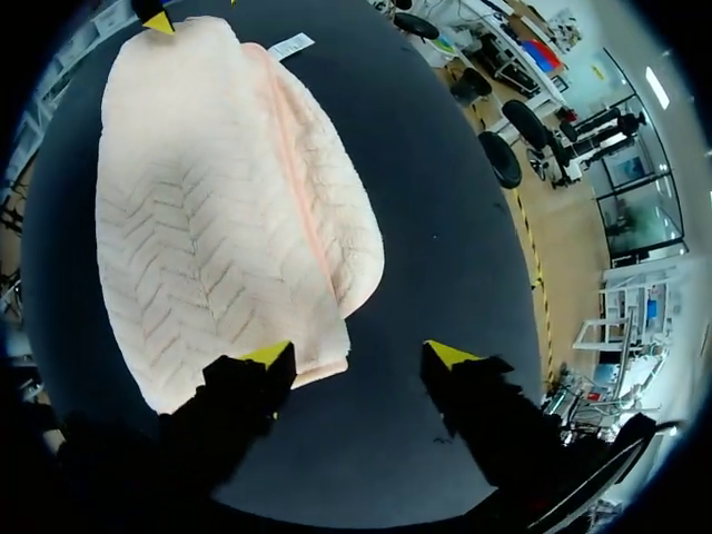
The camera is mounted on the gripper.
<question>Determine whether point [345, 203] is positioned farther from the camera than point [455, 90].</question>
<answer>No</answer>
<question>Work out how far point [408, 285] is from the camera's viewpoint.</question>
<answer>Somewhere near 18 centimeters.</answer>
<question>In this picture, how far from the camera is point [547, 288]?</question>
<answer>Around 134 centimeters.</answer>
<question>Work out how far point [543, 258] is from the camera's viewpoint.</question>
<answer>Close to 136 centimeters.</answer>
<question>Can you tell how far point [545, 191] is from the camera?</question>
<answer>Depth: 154 centimeters.</answer>
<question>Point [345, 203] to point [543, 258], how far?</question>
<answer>That's roughly 181 centimeters.</answer>
